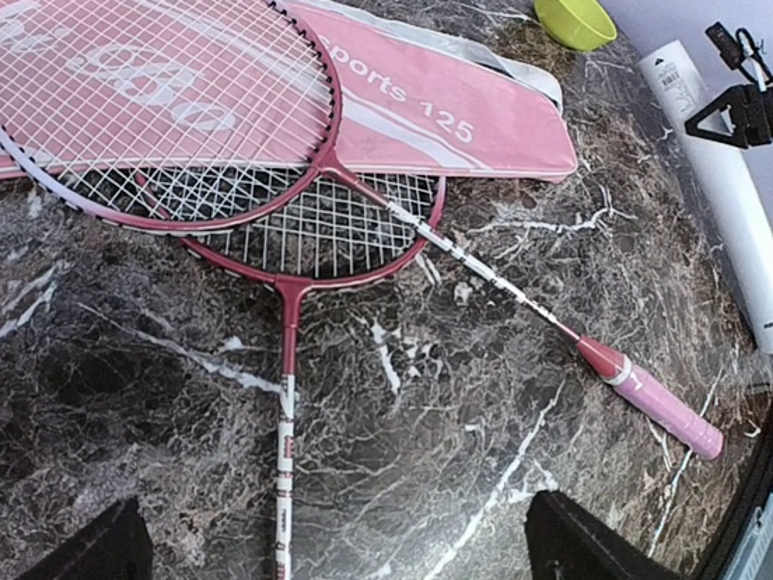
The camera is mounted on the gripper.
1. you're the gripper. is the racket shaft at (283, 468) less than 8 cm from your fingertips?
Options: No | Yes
No
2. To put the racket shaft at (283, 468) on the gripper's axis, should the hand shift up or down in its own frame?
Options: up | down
down
